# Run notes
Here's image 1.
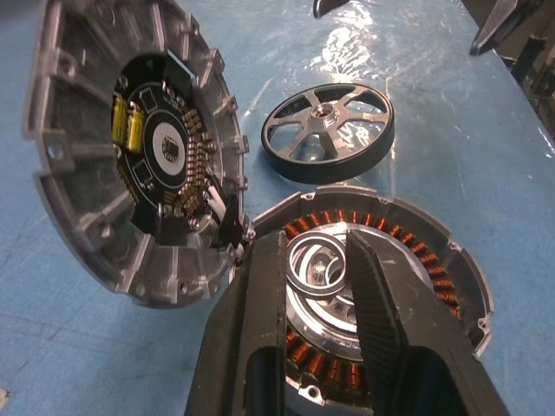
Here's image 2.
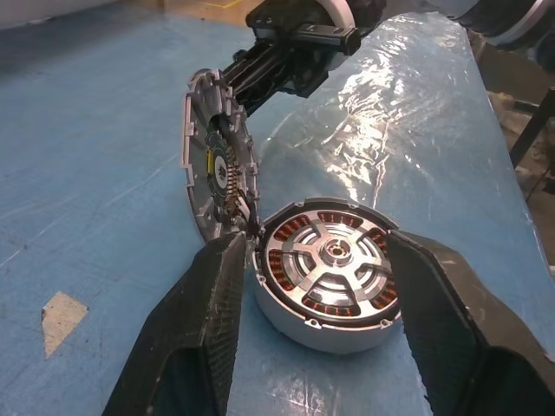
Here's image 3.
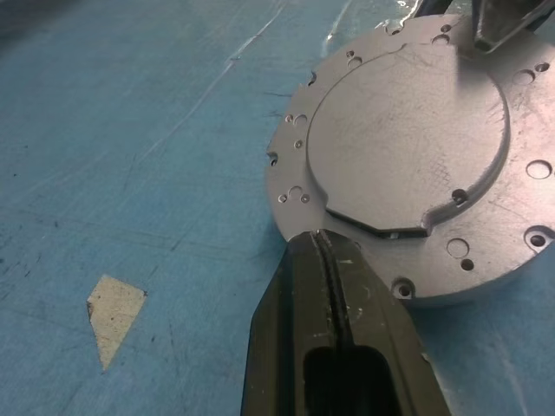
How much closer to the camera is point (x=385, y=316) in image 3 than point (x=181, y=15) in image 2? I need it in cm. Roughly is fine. 58 centimetres
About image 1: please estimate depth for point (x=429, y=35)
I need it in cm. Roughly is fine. 41 centimetres
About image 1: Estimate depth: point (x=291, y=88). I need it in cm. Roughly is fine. 30 centimetres
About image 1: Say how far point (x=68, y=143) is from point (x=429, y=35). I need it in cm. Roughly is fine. 46 centimetres
